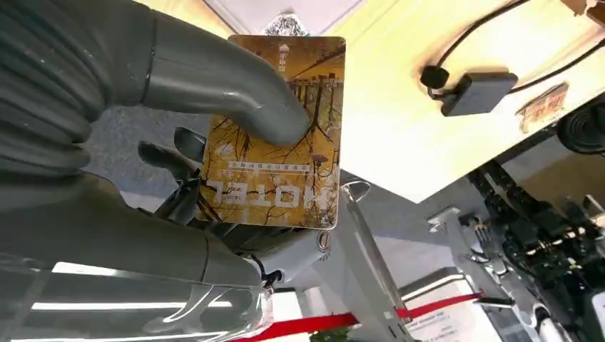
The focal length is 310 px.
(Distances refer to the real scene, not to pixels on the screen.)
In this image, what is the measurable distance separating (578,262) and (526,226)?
0.272 m

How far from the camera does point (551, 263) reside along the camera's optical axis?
62.95 inches

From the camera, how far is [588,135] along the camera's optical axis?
6.337 ft

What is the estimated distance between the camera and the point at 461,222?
11.028 ft

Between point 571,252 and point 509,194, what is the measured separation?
0.415 m

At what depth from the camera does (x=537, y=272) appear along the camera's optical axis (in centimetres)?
162.8

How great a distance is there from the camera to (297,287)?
400.0 cm

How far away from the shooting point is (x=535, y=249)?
1.670 metres

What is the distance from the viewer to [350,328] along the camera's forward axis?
1.273m

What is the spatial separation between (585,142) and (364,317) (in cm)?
186.7

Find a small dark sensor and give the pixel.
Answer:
(474, 92)

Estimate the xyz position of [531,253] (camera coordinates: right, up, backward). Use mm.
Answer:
(1251, -439, -1670)

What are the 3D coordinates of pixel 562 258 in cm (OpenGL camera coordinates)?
(135.2, -44.4, -159.1)

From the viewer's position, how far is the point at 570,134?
196.2cm

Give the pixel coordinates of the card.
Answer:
[278,188]
